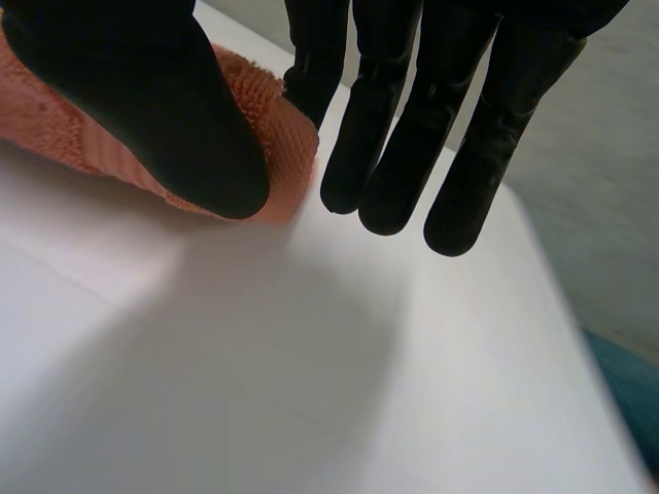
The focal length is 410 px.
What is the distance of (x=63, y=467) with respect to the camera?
0.117m

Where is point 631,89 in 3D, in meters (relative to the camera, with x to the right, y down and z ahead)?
(0.396, -0.200, 0.520)

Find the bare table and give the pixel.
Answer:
[257,390]

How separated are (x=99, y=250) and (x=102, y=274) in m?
0.013

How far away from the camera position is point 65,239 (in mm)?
167

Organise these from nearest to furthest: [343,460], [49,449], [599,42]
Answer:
[49,449], [343,460], [599,42]

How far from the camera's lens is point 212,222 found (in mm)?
215

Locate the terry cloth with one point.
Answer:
[284,134]

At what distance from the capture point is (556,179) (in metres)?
0.597

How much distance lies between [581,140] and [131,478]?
25.44 inches

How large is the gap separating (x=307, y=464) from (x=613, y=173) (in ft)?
2.035

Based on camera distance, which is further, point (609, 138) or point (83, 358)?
point (609, 138)

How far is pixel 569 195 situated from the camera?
1.980 ft

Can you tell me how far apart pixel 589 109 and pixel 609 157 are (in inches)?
3.00

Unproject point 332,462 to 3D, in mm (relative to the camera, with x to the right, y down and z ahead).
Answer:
(2, 87, 159)

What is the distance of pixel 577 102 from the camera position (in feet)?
1.789

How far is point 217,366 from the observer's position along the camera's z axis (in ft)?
0.537

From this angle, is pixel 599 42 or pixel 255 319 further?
pixel 599 42

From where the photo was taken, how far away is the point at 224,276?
0.199 metres
